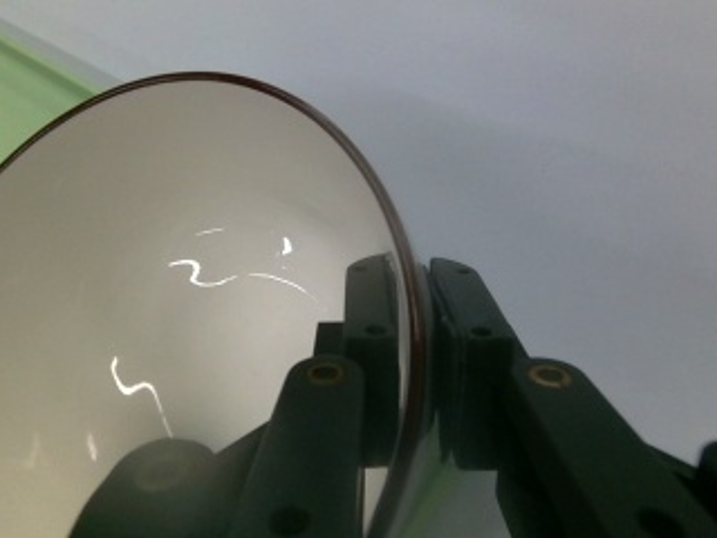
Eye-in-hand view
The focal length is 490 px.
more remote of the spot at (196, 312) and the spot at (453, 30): The spot at (453, 30)
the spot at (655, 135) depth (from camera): 5 inches
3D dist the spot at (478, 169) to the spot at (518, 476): 4 inches
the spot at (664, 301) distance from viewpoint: 5 inches
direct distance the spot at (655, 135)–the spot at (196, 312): 6 inches
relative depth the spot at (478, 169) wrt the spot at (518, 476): 3 inches
